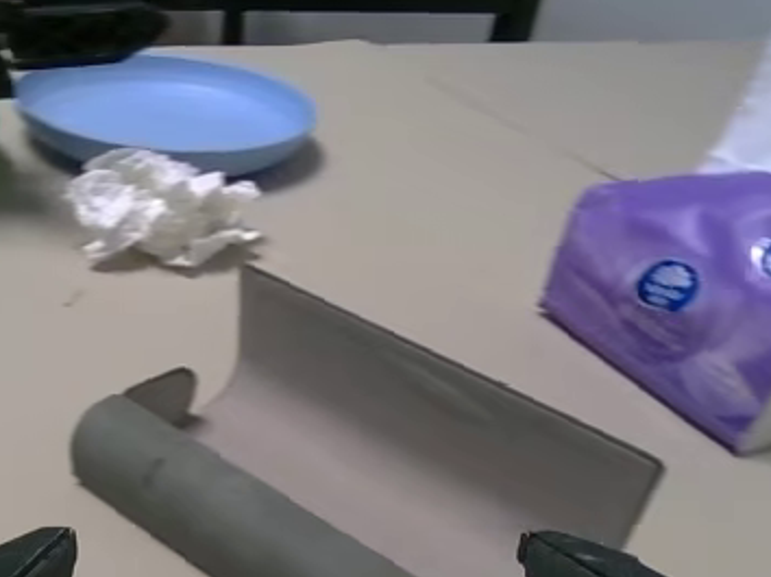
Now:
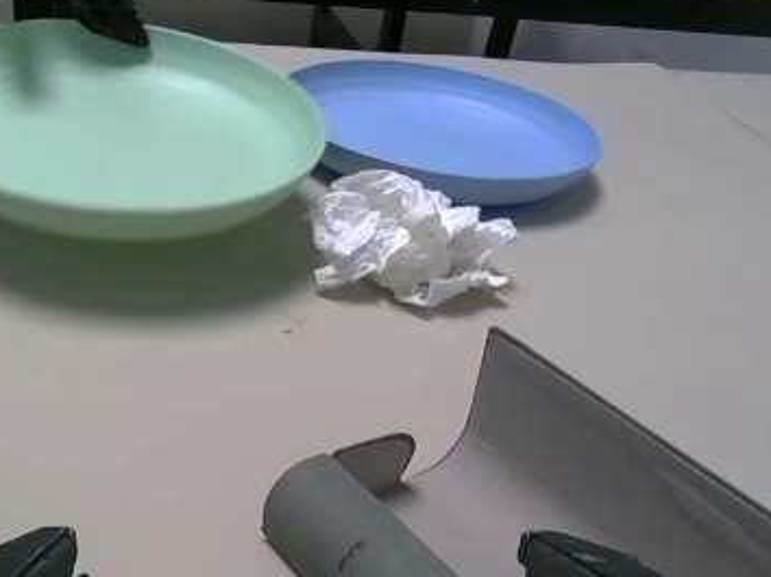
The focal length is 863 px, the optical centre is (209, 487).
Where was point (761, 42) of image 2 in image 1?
[451, 17]
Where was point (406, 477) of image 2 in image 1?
[194, 409]
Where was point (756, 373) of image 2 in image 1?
[475, 285]
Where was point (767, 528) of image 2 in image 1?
[481, 387]
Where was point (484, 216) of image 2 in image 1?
[228, 181]
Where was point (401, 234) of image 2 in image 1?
[157, 203]
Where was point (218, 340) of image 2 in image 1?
[5, 320]
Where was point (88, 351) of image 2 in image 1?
out of view
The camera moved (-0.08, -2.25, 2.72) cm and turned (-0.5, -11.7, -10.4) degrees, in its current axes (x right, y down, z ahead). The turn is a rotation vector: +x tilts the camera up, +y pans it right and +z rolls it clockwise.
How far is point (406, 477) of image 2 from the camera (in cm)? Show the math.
In image 1: (194, 409)
Lens distortion: small
Without the rotation = (194, 409) rotated by (0.5, 11.7, 10.4) degrees = (387, 415)
Disparity in y = 415 - 477 = -62 px
Pixels from centre = 415 - 487 = -72 px
Depth = (focal length · move down - pixels from centre · move ahead) / disparity = (863 · (-2.25) - (-72) · 2.72) / (-62) = (-1941.75 - (-195.84)) / (-62) = -1745.91 / (-62) = 28.2 cm
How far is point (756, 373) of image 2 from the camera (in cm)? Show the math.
In image 1: (475, 285)
Lens distortion: small
Without the rotation = (475, 285) rotated by (0.5, 11.7, 10.4) degrees = (722, 331)
Disparity in y = 331 - 373 = -42 px
Pixels from centre = 331 - 487 = -156 px
Depth = (focal length · move down - pixels from centre · move ahead) / disparity = (863 · (-2.25) - (-156) · 2.72) / (-42) = (-1941.75 - (-424.32)) / (-42) = -1517.43 / (-42) = 36.1 cm
